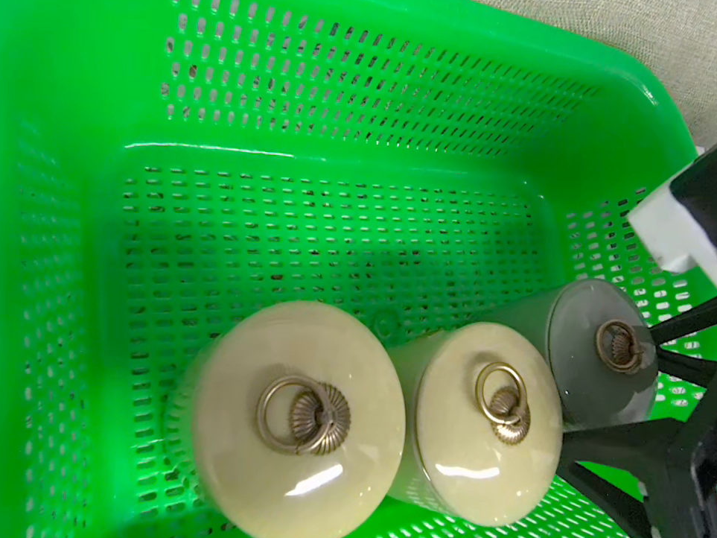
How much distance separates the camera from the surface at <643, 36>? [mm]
roughly 285 millimeters

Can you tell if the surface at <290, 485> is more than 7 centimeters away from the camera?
yes

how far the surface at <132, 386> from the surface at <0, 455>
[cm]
roughly 9.6 centimeters

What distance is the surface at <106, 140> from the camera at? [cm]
roughly 23.9 centimeters

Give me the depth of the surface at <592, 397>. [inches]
roughly 9.2 inches

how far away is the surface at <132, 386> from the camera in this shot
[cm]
roughly 22.5 centimeters

